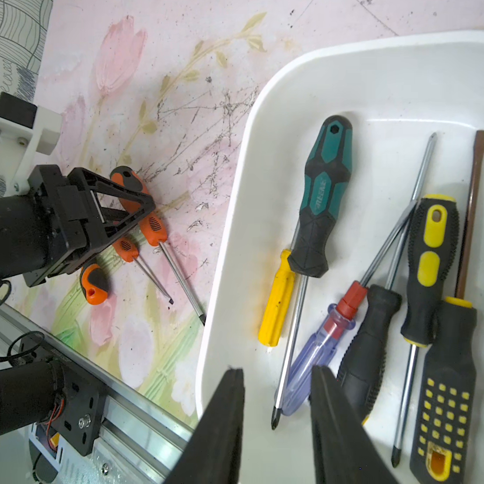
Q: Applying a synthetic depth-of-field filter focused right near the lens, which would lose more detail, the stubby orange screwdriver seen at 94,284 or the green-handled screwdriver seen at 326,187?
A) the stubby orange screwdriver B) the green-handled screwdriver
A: A) the stubby orange screwdriver
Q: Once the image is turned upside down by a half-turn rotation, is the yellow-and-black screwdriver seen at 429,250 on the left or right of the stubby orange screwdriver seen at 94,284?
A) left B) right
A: A) left
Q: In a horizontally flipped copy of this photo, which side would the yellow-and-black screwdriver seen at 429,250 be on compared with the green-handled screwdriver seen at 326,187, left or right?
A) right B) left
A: B) left
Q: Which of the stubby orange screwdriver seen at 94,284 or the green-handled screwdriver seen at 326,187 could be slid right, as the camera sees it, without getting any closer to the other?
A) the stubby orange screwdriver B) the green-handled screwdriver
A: B) the green-handled screwdriver
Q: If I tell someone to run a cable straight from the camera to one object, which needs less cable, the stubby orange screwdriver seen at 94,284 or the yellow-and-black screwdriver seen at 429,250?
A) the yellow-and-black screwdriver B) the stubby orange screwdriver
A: A) the yellow-and-black screwdriver
